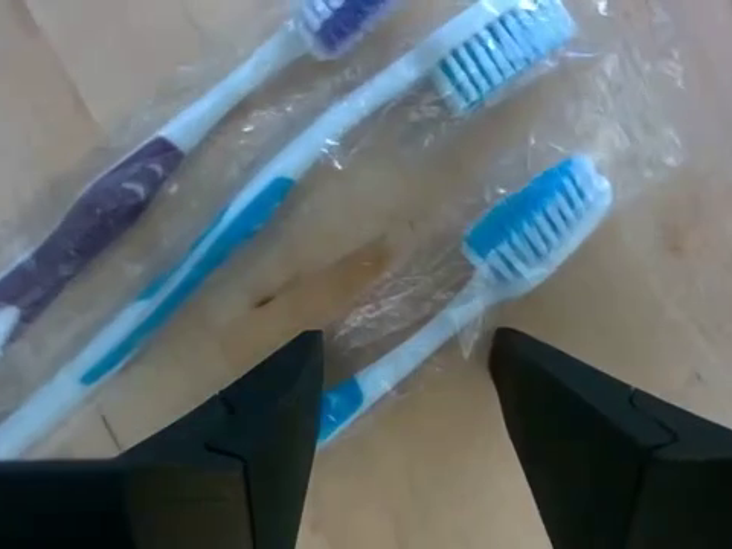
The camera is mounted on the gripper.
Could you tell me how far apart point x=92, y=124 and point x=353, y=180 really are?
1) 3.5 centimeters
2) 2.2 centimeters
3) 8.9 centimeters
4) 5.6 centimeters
4) 5.6 centimeters
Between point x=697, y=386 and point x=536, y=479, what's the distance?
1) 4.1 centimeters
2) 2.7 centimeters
1) 4.1 centimeters
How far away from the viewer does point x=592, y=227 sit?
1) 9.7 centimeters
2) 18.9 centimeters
1) 9.7 centimeters
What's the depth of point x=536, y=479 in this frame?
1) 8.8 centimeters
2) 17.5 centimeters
1) 8.8 centimeters
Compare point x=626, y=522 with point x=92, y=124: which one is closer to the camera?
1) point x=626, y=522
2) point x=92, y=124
1) point x=626, y=522
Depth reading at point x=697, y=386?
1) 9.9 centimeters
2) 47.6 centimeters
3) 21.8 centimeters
1) 9.9 centimeters
